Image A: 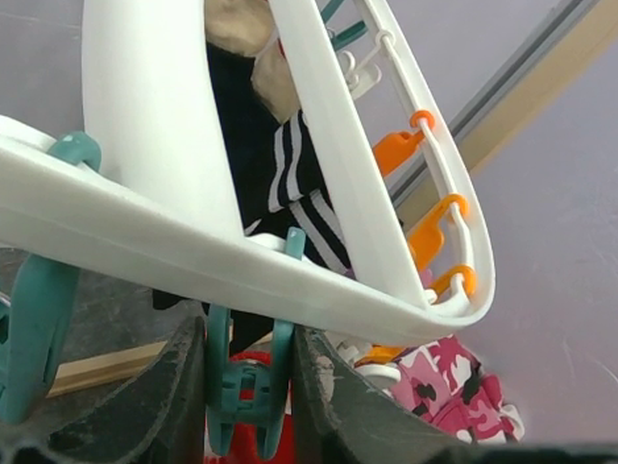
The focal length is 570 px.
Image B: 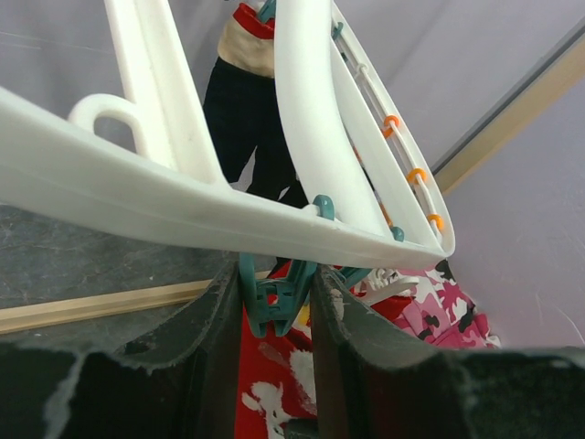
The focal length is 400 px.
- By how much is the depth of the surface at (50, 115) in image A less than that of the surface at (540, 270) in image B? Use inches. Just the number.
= 7
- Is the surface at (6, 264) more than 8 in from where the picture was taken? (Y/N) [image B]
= Y
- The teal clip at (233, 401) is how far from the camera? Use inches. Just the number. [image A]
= 5
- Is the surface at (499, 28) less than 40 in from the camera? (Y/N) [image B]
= Y
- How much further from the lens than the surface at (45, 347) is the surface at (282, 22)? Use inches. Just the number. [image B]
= 5
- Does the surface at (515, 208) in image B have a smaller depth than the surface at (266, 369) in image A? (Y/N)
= N
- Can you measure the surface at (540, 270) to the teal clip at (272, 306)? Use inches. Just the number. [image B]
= 27
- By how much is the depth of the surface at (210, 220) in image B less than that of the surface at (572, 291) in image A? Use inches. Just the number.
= 24
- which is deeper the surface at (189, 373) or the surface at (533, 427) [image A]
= surface at (533, 427)
